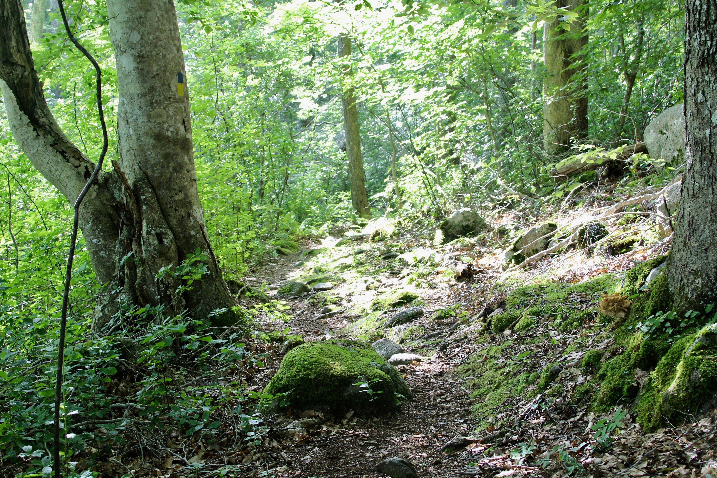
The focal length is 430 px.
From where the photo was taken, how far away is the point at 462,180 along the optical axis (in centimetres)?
970

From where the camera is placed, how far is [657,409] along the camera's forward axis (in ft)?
7.20

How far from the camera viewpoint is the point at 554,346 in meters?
3.53

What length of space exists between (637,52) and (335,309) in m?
6.23

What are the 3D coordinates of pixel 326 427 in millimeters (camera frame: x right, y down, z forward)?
(-237, 1393, 3201)

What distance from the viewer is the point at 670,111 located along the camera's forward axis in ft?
19.4

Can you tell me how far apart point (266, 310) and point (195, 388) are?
170 centimetres

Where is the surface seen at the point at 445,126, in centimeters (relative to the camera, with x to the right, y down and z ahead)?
(213, -275, 1055)

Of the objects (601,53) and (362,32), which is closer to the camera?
(601,53)

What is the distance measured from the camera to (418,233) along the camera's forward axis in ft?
32.7

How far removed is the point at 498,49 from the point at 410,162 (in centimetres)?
335

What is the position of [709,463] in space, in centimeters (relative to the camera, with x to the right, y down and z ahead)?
(143, 91, 176)

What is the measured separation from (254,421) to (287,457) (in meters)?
0.36

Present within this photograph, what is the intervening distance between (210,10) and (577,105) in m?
8.10

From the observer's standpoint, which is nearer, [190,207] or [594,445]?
[594,445]

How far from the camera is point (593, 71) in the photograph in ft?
22.4

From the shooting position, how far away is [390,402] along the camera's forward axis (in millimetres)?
3453

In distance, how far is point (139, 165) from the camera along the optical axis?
4.20 metres

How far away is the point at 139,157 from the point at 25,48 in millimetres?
1388

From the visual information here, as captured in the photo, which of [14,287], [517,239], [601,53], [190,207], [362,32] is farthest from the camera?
[362,32]

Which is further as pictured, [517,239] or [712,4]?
[517,239]

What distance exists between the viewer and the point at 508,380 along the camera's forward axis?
3455 millimetres

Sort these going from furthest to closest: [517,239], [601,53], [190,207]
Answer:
[601,53] → [517,239] → [190,207]
